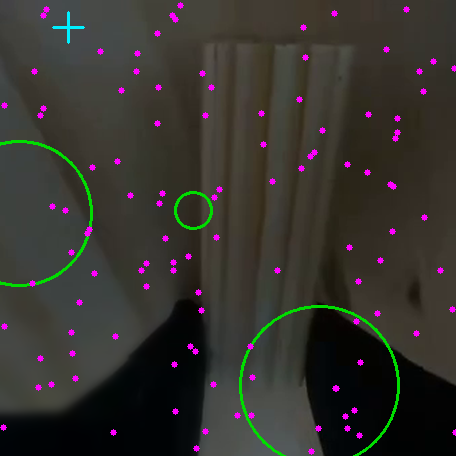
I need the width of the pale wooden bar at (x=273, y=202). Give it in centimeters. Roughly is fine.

3 centimetres

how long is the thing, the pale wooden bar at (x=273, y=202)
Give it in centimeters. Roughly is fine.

8 centimetres

